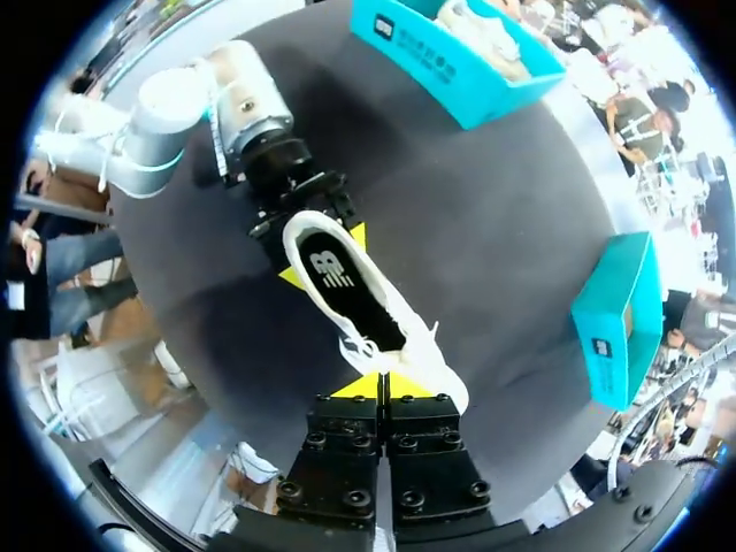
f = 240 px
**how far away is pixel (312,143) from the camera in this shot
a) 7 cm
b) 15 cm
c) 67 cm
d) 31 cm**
d)

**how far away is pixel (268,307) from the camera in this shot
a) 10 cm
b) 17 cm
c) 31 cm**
c)

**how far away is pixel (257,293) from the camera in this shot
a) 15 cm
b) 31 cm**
b)

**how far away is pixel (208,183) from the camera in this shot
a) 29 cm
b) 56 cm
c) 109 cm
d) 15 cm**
a)

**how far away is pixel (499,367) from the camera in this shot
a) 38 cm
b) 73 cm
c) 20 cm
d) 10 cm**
a)

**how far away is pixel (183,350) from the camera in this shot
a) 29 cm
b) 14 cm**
a)

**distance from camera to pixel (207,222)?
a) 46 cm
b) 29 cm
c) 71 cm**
b)

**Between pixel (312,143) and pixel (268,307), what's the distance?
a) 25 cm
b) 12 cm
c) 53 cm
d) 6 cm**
a)

